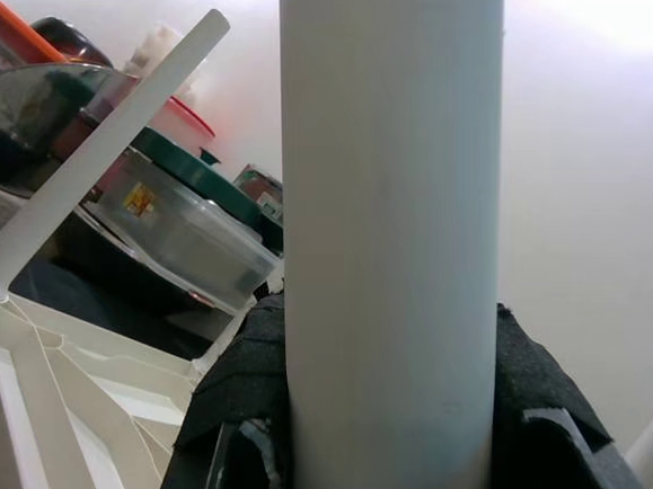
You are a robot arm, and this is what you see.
leg visible?
yes
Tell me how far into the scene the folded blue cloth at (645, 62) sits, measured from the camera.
I can't see the folded blue cloth here.
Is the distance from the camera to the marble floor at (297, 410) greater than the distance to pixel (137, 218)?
I don't see the marble floor anywhere in the frame.
